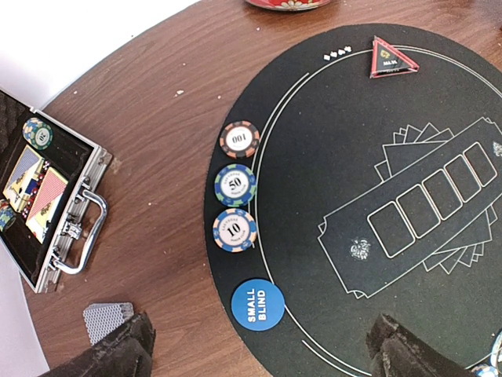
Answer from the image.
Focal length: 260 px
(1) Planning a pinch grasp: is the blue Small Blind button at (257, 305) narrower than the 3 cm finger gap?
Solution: No.
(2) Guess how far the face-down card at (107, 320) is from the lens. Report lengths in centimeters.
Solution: 23.1 cm.
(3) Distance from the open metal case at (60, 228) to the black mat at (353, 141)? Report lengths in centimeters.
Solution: 34.1 cm.
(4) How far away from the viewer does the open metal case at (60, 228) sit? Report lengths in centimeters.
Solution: 24.9 cm.
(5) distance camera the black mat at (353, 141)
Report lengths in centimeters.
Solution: 25.2 cm.
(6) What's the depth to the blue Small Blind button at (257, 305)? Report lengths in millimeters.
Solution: 226 mm.
